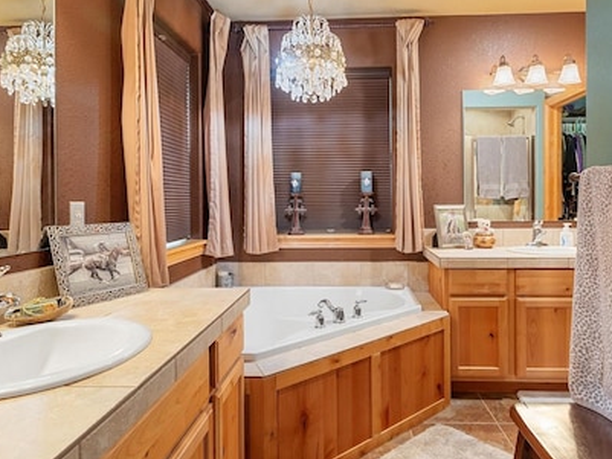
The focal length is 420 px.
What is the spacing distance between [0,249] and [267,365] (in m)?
1.07

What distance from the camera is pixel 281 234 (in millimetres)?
3316

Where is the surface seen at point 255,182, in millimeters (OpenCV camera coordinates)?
(-356, -354, 3104)

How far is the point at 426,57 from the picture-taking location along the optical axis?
313cm

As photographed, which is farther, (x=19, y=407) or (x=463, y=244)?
(x=463, y=244)

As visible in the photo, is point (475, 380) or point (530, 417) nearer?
point (530, 417)

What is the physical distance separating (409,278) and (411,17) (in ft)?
6.44

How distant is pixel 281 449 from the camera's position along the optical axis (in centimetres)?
184

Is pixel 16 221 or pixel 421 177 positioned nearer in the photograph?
pixel 16 221

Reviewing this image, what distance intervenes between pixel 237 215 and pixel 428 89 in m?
1.76

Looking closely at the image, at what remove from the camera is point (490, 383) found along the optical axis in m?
2.67

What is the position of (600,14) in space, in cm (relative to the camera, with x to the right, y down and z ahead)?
(91, -66, 121)

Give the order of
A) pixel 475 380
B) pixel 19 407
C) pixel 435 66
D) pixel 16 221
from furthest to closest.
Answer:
pixel 435 66
pixel 475 380
pixel 16 221
pixel 19 407

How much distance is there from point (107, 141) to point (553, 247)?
2927 mm

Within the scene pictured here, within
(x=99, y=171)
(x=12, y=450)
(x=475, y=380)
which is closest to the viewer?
(x=12, y=450)

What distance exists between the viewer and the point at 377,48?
10.4ft

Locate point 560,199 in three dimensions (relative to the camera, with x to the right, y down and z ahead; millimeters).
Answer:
(1935, -236, 3067)

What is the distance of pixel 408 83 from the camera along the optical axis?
3.01 meters

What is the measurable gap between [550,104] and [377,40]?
1.40 m

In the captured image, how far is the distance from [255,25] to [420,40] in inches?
49.6

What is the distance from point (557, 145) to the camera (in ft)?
9.97

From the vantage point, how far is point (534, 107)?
307 centimetres

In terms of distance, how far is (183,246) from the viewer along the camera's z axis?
2709 millimetres
